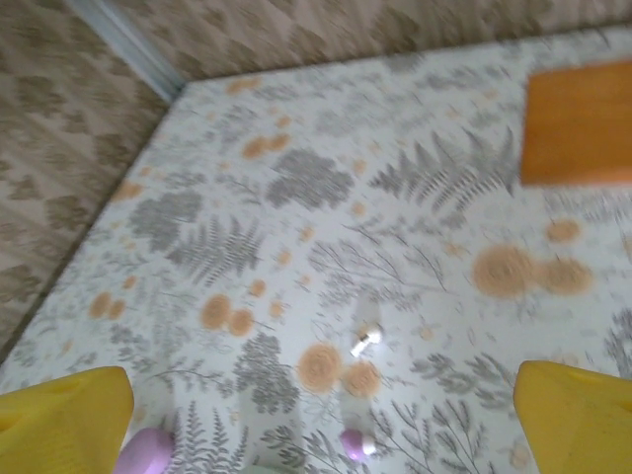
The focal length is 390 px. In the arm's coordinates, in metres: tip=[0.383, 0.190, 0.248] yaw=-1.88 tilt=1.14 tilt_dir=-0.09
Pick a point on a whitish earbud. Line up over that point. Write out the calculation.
Whitish earbud: pixel (366, 342)
Where the gripper would land: (469, 471)
Error right in the picture ≈ -0.058 m
Error up in the picture ≈ 0.096 m
Picture right, in the arm's axes = (cos(yaw), sin(yaw)) = (cos(-1.88), sin(-1.88)) = (-0.304, -0.953)
Picture up, in the arm's axes = (-sin(yaw), cos(yaw)) = (0.953, -0.304)
Move = error right × picture right + error up × picture up = -0.058 × (-0.304, -0.953) + 0.096 × (0.953, -0.304) = (0.109, 0.026) m
Target = tip + move = (0.383, 0.190) + (0.109, 0.026) = (0.492, 0.216) m
Distance to move = √(0.109² + 0.026²) = 0.112 m
Lined up to begin with (within 0.02 m)? 0.112 ≥ 0.02, so no
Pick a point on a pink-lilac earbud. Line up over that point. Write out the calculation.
Pink-lilac earbud: pixel (352, 444)
Where the gripper would land: (469, 471)
Error right in the picture ≈ -0.077 m
Error up in the picture ≈ 0.021 m
Picture right, in the arm's axes = (cos(yaw), sin(yaw)) = (cos(-1.88), sin(-1.88)) = (-0.304, -0.953)
Picture up, in the arm's axes = (-sin(yaw), cos(yaw)) = (0.953, -0.304)
Move = error right × picture right + error up × picture up = -0.077 × (-0.304, -0.953) + 0.021 × (0.953, -0.304) = (0.043, 0.067) m
Target = tip + move = (0.383, 0.190) + (0.043, 0.067) = (0.426, 0.257) m
Distance to move = √(0.043² + 0.067²) = 0.080 m
Lined up to begin with (within 0.02 m)? 0.080 ≥ 0.02, so no
